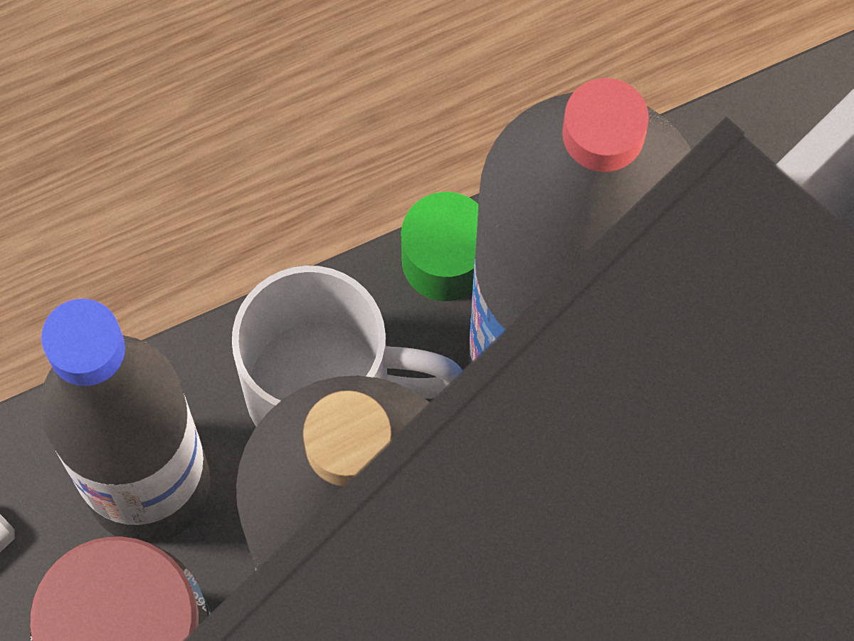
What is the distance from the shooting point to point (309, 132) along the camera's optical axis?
7.176 ft

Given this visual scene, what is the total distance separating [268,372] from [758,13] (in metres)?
1.199

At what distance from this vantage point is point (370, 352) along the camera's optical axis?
1.139 m

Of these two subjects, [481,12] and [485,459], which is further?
[481,12]

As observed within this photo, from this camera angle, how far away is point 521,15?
2.224 meters

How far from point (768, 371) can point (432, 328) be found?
0.624m

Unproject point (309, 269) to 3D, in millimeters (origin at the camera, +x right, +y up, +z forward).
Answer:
(-53, 23, 1072)

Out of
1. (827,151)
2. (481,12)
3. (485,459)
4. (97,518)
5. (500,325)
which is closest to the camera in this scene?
(485,459)

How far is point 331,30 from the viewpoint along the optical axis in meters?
2.219

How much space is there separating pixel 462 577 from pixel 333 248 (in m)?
1.646

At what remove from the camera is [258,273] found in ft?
7.036

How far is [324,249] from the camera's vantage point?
7.060ft

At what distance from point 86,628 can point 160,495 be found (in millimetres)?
85

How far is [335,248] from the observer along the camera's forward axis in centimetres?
215.2

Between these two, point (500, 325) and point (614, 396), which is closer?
point (614, 396)

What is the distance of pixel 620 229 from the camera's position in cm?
53.7

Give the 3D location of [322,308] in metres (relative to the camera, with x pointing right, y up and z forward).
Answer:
(-0.050, 0.006, 1.121)

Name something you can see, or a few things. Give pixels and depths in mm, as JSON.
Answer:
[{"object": "bottle", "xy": [121, 425], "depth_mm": 959}]
